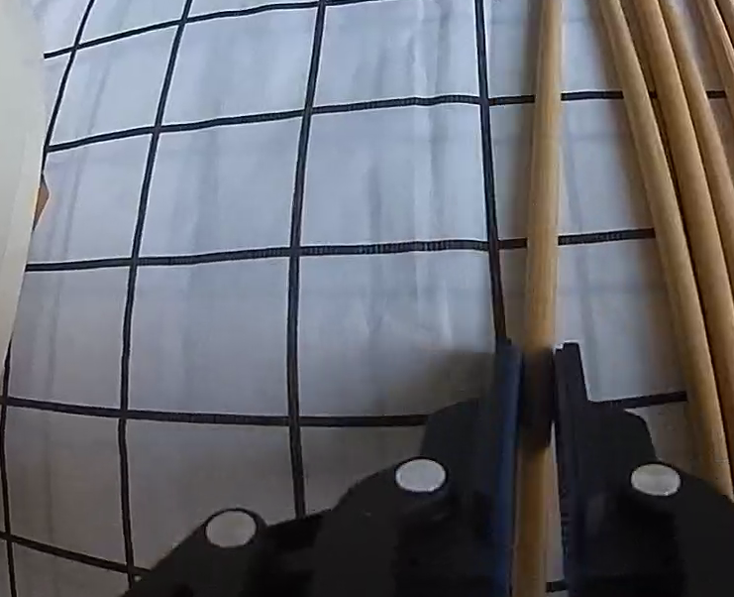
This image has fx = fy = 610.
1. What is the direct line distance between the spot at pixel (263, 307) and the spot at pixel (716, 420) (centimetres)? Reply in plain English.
~11 cm
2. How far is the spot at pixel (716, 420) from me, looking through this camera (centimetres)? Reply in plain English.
I'd say 11 cm.
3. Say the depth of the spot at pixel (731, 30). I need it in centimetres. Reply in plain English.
That's 14 cm.
